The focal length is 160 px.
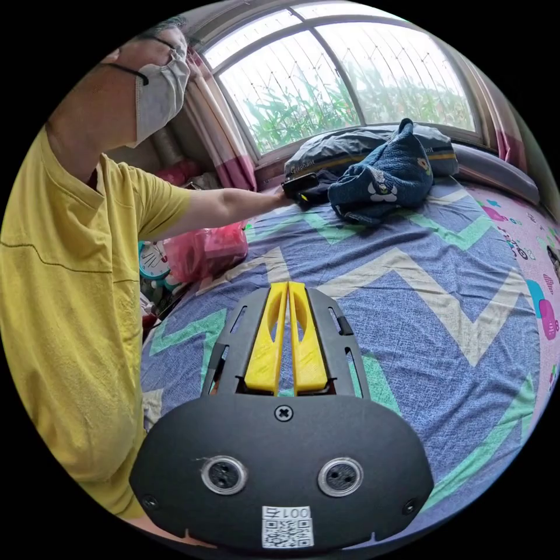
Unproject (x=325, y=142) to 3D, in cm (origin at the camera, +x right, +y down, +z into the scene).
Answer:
(26.3, -89.0, 77.1)

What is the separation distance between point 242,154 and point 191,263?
1.389 m

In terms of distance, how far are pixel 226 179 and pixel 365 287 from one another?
68.29 inches

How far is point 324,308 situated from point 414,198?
0.623 m

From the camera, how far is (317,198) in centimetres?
70.6

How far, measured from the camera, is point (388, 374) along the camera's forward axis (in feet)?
0.620

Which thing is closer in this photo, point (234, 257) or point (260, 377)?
point (260, 377)

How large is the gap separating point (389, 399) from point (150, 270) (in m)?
0.951

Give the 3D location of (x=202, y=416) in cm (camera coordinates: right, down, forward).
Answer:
(-2.7, 4.3, 4.0)

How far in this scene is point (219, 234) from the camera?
0.534m

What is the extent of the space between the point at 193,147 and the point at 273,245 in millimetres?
2021

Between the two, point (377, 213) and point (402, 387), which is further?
point (377, 213)

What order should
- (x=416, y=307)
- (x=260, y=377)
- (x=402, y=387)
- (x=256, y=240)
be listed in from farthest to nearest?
(x=256, y=240) → (x=416, y=307) → (x=402, y=387) → (x=260, y=377)

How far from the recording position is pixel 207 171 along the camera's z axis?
1.556 meters

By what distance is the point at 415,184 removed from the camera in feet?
1.298

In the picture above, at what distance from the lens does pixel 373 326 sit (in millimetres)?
250

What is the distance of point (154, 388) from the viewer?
0.302 meters

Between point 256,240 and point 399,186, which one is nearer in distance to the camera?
point 399,186

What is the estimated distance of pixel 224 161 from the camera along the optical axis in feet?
4.289

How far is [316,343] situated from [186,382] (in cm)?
37.0

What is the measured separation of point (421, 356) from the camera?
0.182m

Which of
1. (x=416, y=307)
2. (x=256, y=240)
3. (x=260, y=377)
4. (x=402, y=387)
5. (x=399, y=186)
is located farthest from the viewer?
(x=256, y=240)

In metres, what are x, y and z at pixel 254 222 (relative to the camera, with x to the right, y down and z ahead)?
(-0.149, -0.332, 0.822)
